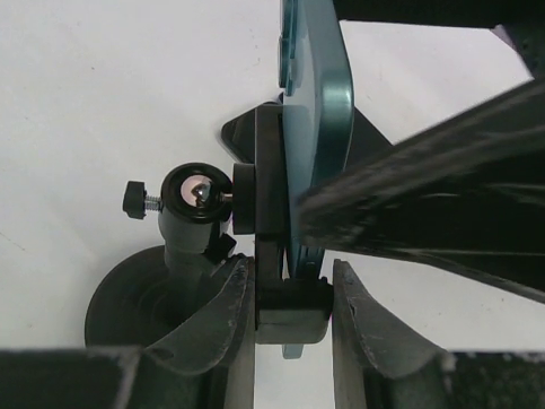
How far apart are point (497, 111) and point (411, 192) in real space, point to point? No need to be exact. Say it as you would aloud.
two centimetres
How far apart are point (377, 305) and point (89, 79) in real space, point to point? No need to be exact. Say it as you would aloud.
thirty-eight centimetres
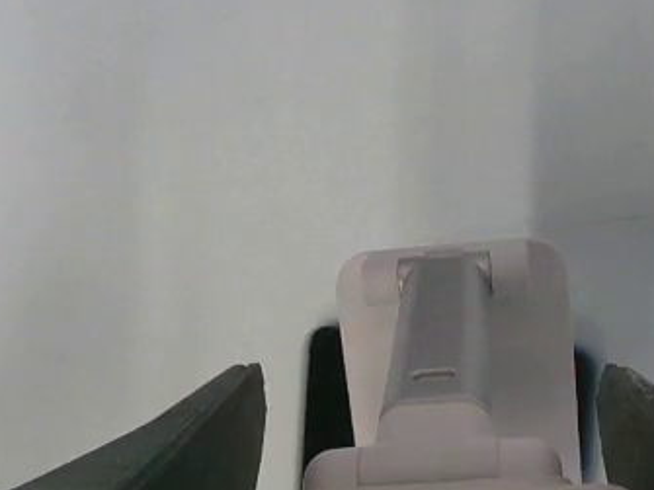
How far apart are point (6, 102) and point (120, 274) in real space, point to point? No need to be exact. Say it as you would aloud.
fifteen centimetres
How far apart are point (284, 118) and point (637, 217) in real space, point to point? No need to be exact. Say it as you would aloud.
nineteen centimetres
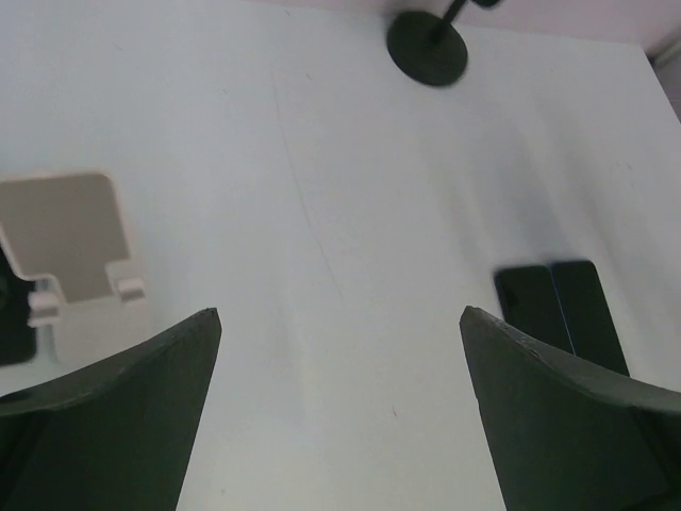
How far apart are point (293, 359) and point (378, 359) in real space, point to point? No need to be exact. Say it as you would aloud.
eight centimetres
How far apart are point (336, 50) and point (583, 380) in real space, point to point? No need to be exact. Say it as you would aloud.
forty-nine centimetres
